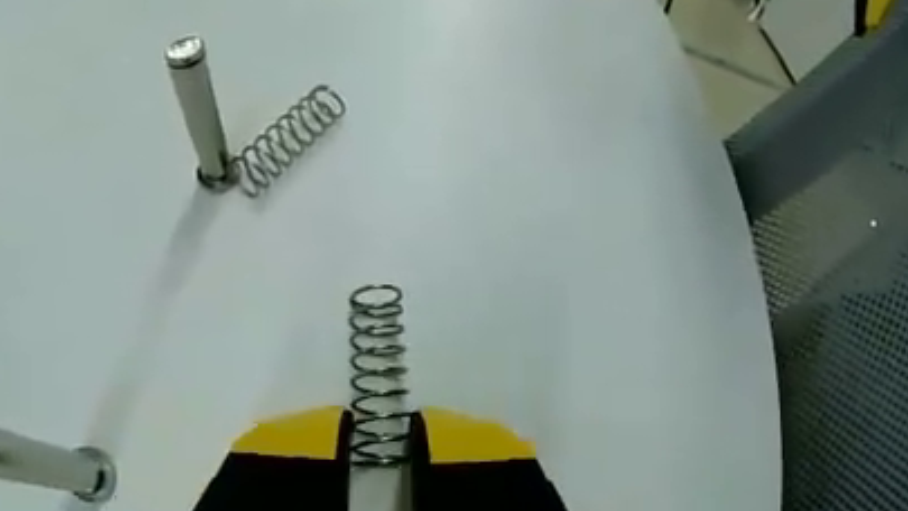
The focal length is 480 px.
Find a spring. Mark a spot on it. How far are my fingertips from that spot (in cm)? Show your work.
Where the fingertips would meet: pixel (403, 415), depth ≈ 11.6 cm
Spring: pixel (375, 361), depth ≈ 13.0 cm
Ahead = object depth - fingertip depth = 13.0 - 11.6 = 1.4 cm
Right of the fingertips ≈ -0.8 cm
Down from the fingertips ≈ -1.0 cm
Distance = sqrt(ahead^2 + right^2 + down^2) = sqrt(1.4^2 + (-0.8)^2 + (-1.0)^2) = 1.9 cm
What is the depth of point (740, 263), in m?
0.160
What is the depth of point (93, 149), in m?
0.169
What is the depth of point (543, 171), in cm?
17.9
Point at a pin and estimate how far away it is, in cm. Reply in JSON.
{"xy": [196, 110], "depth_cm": 13.5}
